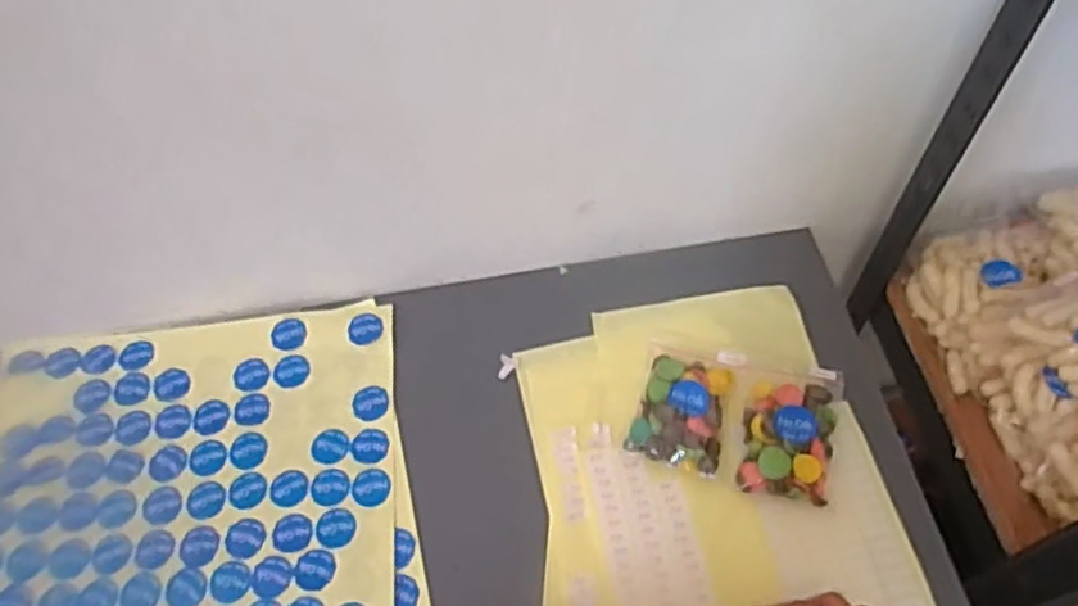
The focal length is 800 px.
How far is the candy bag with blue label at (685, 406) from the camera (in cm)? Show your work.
Opposite edges: (699, 358), (667, 464)
Physical size ≈ 8.2 cm
Size in pixels = √((699 - 667)² + (464 - 358)²) = 111 px
Depth = focal length × physical size / size in pixels = 800 × 8.2 / 111 = 59.1 cm
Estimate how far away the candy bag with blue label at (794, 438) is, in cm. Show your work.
Opposite edges: (829, 370), (813, 504)
Physical size ≈ 9.8 cm
Size in pixels = √((829 - 813)² + (504 - 370)²) = 135 px
Depth = focal length × physical size / size in pixels = 800 × 9.8 / 135 = 58.1 cm
